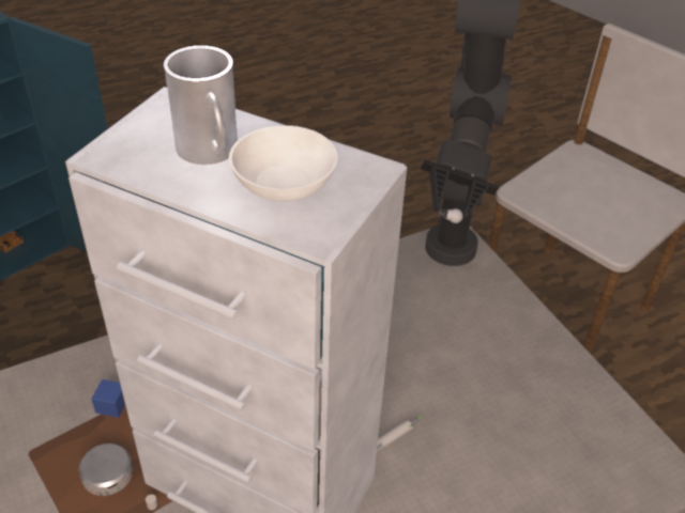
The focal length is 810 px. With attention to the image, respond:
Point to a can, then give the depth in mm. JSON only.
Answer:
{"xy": [106, 469], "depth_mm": 1348}

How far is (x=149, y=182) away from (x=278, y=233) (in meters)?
0.169

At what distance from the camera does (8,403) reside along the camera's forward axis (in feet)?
4.861

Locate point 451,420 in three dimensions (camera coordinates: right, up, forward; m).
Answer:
(0.199, -0.301, 1.485)

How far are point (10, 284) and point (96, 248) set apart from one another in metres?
1.835

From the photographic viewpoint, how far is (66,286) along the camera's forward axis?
8.659 ft

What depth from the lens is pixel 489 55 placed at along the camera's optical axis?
4.396 feet

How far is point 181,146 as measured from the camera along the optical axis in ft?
3.021

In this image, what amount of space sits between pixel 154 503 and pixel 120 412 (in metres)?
0.208

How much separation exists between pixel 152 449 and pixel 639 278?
1992 mm

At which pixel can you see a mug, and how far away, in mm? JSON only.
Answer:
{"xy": [201, 104], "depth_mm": 872}

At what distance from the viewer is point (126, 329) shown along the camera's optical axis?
1.070 m

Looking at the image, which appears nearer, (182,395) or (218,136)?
(218,136)

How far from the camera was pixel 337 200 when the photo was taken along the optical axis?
888 millimetres

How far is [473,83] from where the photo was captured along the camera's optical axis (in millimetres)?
1386

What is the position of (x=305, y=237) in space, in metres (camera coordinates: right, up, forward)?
(-0.038, 0.019, 0.841)

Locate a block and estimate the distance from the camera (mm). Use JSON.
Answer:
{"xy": [108, 399], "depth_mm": 1440}

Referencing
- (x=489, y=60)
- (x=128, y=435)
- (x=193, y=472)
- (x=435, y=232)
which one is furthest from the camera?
(x=435, y=232)

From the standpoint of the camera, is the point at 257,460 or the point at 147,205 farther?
the point at 257,460

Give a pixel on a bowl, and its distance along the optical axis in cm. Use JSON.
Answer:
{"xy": [283, 162], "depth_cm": 92.5}

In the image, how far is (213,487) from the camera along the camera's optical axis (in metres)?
1.244
